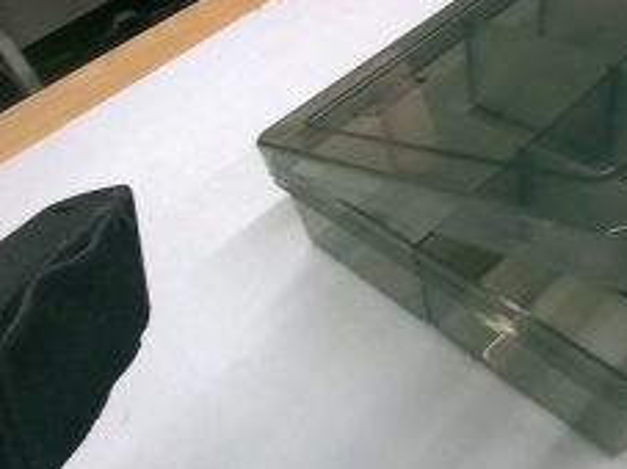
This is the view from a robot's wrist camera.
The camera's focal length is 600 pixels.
<question>Point [448, 368] or point [48, 285], farther from camera? Reply in plain English.</question>
<answer>Looking at point [448, 368] and point [48, 285], the one further back is point [448, 368].</answer>
<question>What's nearer the camera in this picture, point [570, 453] or point [614, 371]? Reply in plain English.</question>
<answer>Of point [570, 453] and point [614, 371], the shallower in depth is point [614, 371].</answer>
<question>Which object has the greater depth, point [219, 437] or point [178, 255]? Reply in plain English.</question>
<answer>Comparing point [219, 437] with point [178, 255], the object at greater depth is point [178, 255].</answer>
<question>Depth estimate for point [454, 310], please. Use cm. Reply in plain English.</question>
<answer>Relative to the camera, point [454, 310] sits at a depth of 16.3 cm.</answer>
<question>Tell me how far it is between point [570, 453] and point [448, 368]. Use cm. Reply in plain English.</question>
<answer>The distance of point [570, 453] from point [448, 368] is about 4.1 cm.</answer>
<question>need distance point [219, 437] to point [48, 285]
Use cm. Reply in plain English.</question>
<answer>The segment joining point [219, 437] and point [48, 285] has a length of 11.9 cm.</answer>
<question>Say how far point [614, 371] is from point [454, 310]. Use cm. Reply in plain English.</question>
<answer>Point [614, 371] and point [454, 310] sit about 5.1 cm from each other.</answer>
